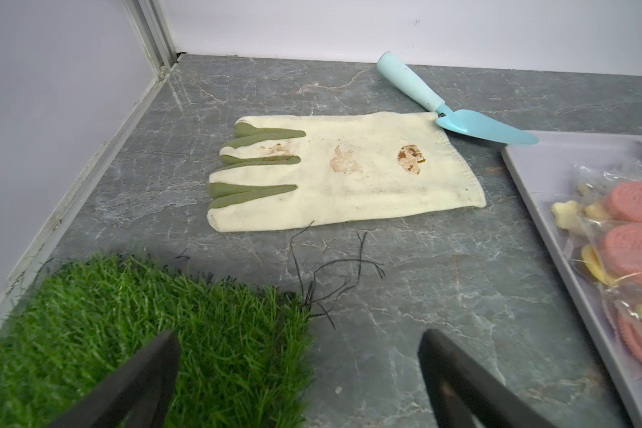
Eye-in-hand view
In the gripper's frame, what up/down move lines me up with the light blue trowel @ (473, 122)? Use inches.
1.6 in up
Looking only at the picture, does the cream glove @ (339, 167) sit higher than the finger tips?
Yes
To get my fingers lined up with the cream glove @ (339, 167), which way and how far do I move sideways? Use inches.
1.8 in right
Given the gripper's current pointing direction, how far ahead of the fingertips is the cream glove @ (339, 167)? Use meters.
About 0.176 m
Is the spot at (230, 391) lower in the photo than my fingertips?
Yes
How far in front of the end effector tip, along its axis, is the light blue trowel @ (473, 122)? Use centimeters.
About 23.5 cm
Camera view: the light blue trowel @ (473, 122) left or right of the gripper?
Right
